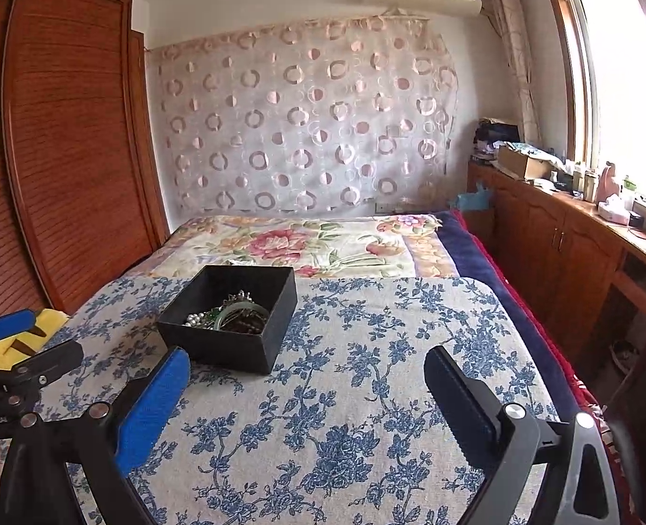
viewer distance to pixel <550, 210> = 110 centimetres
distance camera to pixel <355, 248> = 120 centimetres
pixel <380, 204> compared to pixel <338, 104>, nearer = pixel <338, 104>
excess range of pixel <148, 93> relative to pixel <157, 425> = 169 centimetres
